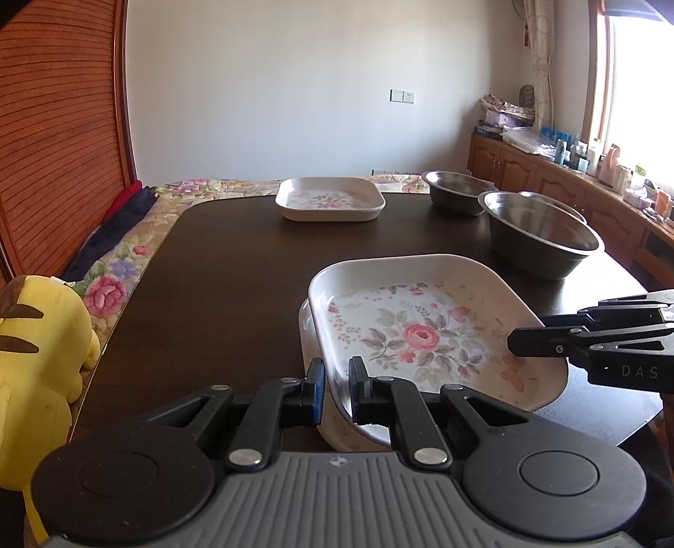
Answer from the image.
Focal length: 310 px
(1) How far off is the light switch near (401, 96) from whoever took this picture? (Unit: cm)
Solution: approx. 182 cm
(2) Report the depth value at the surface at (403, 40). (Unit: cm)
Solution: approx. 157 cm
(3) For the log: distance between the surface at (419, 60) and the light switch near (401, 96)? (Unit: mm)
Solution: approx. 314 mm
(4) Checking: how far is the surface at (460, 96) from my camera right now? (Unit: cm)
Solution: approx. 184 cm
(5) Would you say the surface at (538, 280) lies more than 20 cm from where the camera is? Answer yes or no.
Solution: yes
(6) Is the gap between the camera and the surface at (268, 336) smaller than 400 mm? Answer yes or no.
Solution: yes
